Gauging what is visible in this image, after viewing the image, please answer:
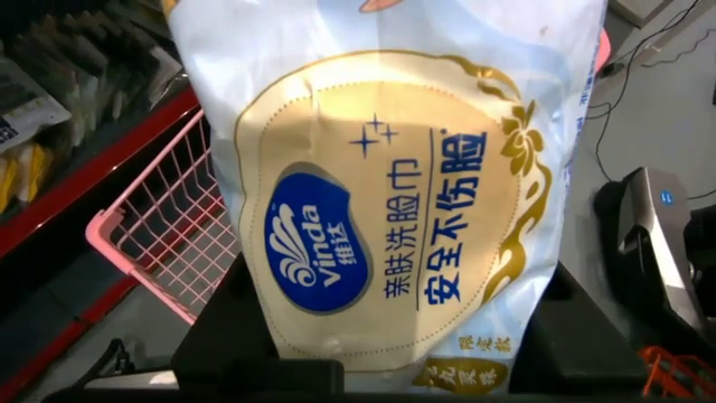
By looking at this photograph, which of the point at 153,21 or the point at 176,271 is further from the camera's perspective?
the point at 176,271

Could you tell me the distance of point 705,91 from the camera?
1.734 metres

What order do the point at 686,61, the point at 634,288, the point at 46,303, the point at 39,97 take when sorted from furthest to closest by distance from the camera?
the point at 686,61 → the point at 634,288 → the point at 46,303 → the point at 39,97

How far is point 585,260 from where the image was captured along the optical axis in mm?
1360

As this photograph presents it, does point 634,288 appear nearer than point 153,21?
No

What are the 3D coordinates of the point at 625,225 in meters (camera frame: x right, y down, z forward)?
(0.980, 0.082, 1.307)

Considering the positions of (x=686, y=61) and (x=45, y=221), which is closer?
(x=45, y=221)

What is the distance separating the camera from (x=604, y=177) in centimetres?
148.1

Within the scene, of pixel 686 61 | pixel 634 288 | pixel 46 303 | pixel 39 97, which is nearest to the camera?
pixel 39 97

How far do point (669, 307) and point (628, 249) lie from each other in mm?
219

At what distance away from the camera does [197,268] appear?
1.048 metres

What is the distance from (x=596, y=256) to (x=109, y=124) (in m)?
1.577

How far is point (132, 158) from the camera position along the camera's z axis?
73.4cm

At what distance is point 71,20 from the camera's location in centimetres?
71.5

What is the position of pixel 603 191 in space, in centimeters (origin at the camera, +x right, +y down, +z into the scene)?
(97.8, -4.1, 142.3)

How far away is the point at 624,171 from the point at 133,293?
184.6 centimetres

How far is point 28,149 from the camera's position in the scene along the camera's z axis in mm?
605

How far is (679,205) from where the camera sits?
125.2cm

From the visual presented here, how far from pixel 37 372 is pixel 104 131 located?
714mm

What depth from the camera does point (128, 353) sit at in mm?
980

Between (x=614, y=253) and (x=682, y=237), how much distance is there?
7.93 inches

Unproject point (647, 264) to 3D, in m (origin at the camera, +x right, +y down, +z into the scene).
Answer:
(0.985, 0.208, 1.218)

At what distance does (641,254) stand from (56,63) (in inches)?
66.28
